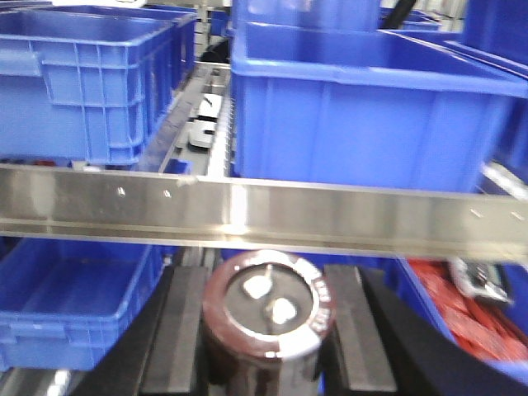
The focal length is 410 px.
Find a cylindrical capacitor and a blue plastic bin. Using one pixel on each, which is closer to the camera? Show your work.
Cylindrical capacitor: pixel (270, 311), depth ≈ 9.3 cm
Blue plastic bin: pixel (361, 109), depth ≈ 51.0 cm
Depths: 9.3 < 51.0
Answer: cylindrical capacitor
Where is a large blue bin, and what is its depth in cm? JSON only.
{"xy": [85, 92], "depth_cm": 52.3}
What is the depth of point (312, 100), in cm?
50.2
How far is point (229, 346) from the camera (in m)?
0.086
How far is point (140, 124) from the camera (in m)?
0.577
